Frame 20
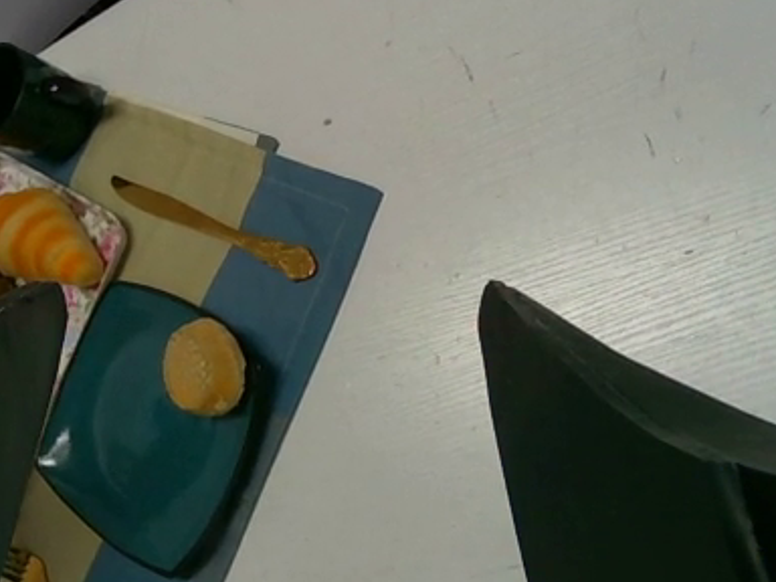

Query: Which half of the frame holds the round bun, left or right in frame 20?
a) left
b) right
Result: a) left
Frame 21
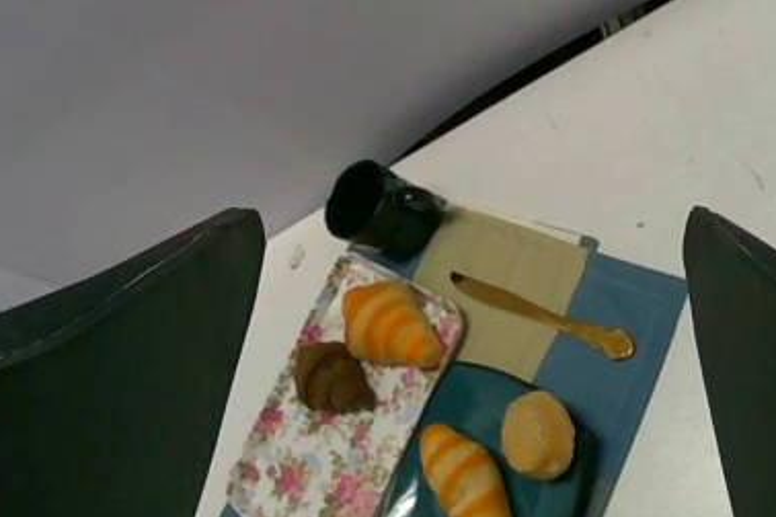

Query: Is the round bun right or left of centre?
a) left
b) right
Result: b) right
